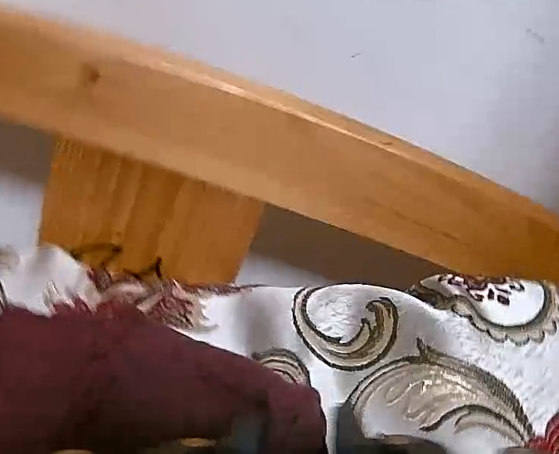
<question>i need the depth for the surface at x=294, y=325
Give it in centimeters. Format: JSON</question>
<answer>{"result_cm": 24.3}</answer>
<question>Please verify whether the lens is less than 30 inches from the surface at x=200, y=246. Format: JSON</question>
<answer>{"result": true}</answer>
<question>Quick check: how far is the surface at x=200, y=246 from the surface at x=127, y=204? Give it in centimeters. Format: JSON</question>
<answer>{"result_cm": 4.7}</answer>
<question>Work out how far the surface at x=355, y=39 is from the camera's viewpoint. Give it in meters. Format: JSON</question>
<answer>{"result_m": 0.329}</answer>
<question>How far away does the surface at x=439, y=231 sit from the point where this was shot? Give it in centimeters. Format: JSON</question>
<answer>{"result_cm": 30.3}</answer>
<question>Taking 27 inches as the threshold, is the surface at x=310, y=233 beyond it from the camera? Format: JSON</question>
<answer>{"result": false}</answer>
